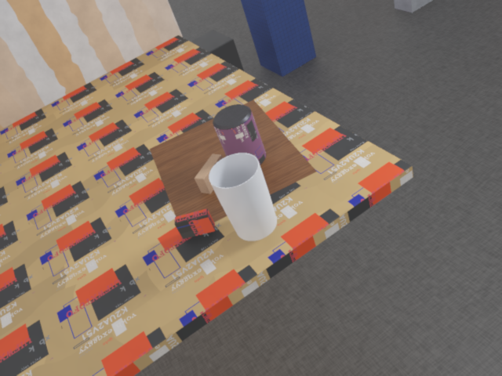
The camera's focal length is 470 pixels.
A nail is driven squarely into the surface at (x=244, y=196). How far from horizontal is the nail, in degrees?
1
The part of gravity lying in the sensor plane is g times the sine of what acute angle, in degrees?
50
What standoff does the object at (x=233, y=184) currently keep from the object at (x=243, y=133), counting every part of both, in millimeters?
101
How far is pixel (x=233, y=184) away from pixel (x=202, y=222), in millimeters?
85
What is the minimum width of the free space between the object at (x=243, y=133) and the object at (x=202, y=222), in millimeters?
130
